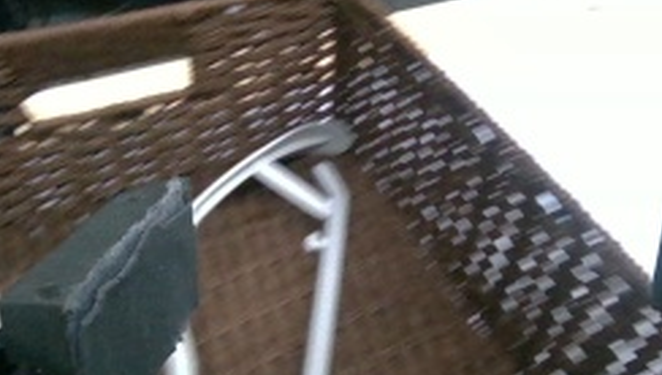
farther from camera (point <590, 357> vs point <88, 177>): Point <88, 177>
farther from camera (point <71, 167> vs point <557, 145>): Point <557, 145>
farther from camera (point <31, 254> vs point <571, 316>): Point <31, 254>
